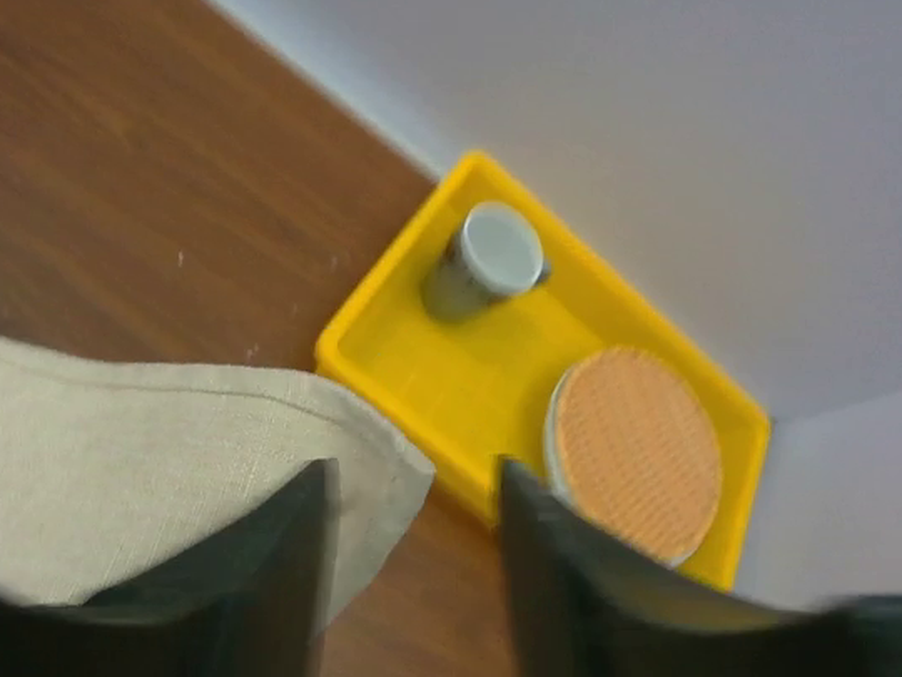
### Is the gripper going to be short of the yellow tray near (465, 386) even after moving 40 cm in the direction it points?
No

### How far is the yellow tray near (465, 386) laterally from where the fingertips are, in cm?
3.9 cm to the right to line up with the yellow tray near (465, 386).

